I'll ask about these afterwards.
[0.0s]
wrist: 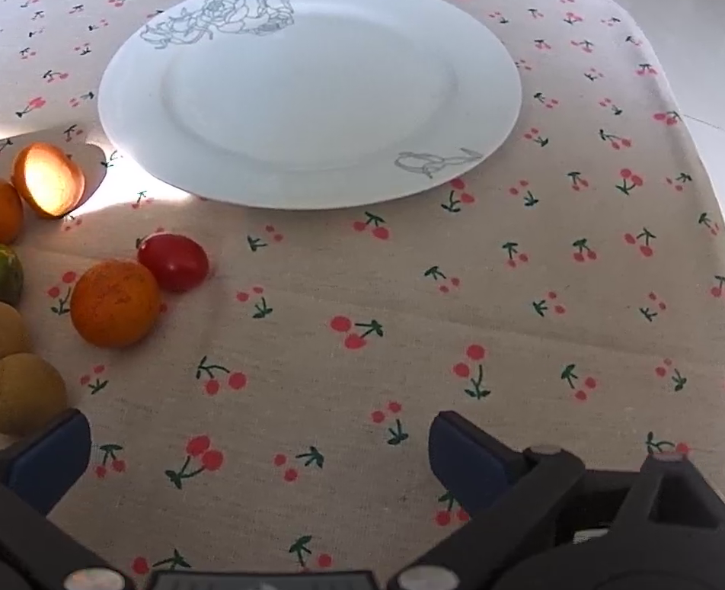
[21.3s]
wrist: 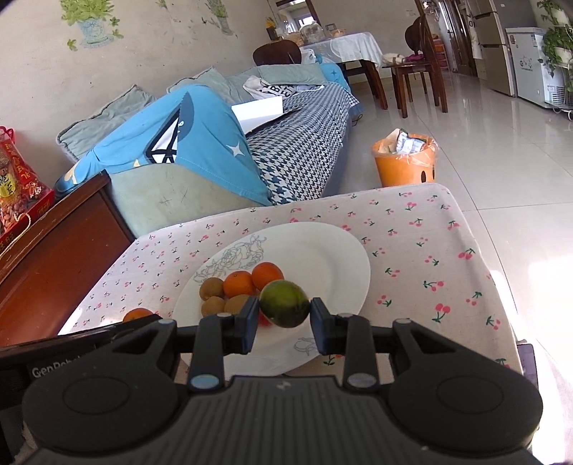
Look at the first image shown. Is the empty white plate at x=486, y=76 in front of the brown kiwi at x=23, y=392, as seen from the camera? no
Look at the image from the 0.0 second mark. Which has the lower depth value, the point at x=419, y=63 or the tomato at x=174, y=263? the tomato at x=174, y=263
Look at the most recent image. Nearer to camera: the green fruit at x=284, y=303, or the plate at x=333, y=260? the green fruit
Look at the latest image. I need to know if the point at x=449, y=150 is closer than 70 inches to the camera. yes
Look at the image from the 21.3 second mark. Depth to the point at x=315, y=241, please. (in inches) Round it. roughly 12 inches
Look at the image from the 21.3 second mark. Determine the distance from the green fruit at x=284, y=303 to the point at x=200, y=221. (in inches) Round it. roughly 14 inches
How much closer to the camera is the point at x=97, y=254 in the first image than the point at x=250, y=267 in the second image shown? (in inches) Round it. 4 inches
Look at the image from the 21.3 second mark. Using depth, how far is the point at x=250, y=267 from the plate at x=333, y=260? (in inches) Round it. roughly 4 inches
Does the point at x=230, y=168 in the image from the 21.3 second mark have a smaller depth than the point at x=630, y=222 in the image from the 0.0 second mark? no
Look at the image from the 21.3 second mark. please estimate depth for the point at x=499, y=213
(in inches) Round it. roughly 26 inches
